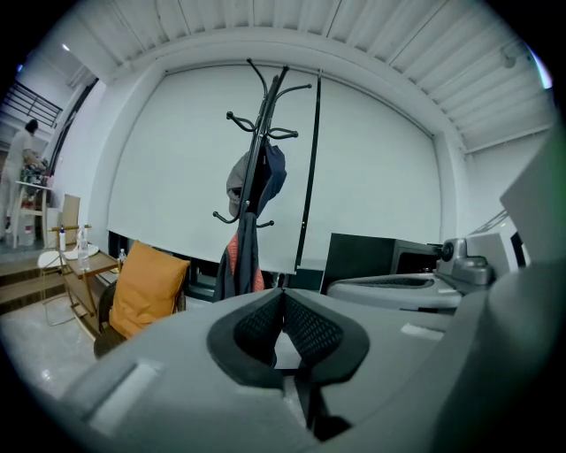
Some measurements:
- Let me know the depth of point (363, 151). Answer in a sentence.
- Looking through the camera, point (363, 151) is about 0.902 m away.
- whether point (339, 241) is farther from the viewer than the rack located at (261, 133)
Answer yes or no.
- yes
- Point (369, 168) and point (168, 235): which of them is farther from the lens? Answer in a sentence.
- As for point (369, 168) and point (168, 235), the farther away is point (369, 168).
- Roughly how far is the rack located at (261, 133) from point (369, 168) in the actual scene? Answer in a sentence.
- In the real scene, the rack located at (261, 133) and point (369, 168) are separated by 0.906 m, point to point.
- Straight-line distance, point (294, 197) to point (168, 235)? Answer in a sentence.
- The straight-line distance between point (294, 197) and point (168, 235) is 0.891 m.
